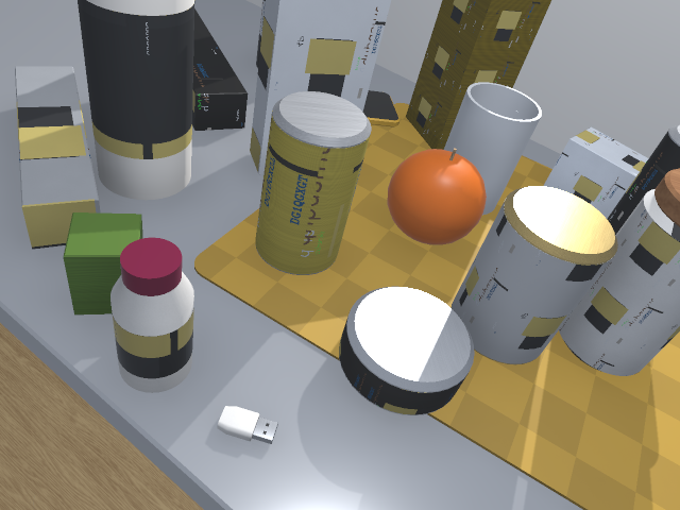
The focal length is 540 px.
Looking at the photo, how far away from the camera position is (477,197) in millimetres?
430

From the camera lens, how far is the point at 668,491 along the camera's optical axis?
0.342m

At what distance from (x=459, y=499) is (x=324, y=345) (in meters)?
0.126

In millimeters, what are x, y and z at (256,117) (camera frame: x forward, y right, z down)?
(485, -75, -123)

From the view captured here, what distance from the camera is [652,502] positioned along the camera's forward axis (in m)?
0.335

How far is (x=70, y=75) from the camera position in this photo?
19.06 inches

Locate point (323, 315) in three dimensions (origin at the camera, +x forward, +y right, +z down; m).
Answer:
(0.390, -0.012, 0.043)

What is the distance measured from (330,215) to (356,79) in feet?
0.491

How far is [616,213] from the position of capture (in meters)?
0.472

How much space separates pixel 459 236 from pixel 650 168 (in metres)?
0.161

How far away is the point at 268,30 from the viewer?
1.400 ft

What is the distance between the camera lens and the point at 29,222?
366 mm

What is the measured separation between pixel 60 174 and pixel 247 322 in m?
0.171

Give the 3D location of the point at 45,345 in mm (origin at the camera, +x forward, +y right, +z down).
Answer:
(332, -181, 56)

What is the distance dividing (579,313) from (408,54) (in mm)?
670

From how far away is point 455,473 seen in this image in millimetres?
324

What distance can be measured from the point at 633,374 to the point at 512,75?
0.313 metres

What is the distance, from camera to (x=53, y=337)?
336mm
